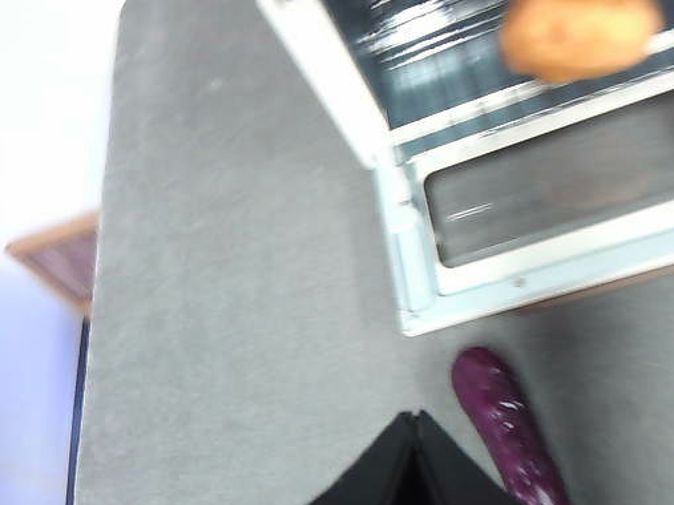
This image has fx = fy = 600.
**Quick one: in the hand's frame, is the potato up or down from the tool line, and how far?**
3.9 inches up

**Left/right offset of the potato with respect to the end effector?**
3.6 inches right

**From the wrist camera, does the purple eggplant show up left or right of the gripper?**
right

**Give me the range from the camera to the purple eggplant.**
14.7 inches

**How far past the fingertips, in the pointing direction, is the potato?**
10.7 inches

